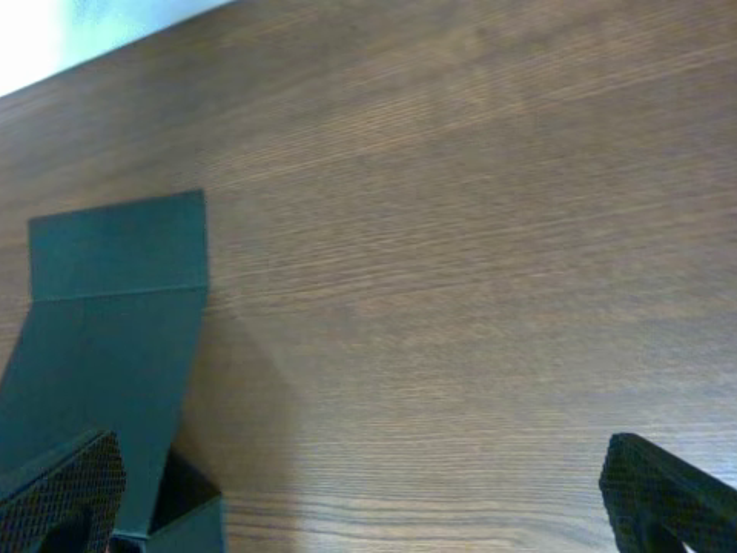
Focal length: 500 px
deeper object, the spot at pixel <26, 483> vs the spot at pixel <496, 314> = the spot at pixel <496, 314>
camera-to-spot at pixel <487, 188> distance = 332 mm
the spot at pixel <145, 249> z-depth = 423 mm
the spot at pixel <22, 515> depth value = 68 mm
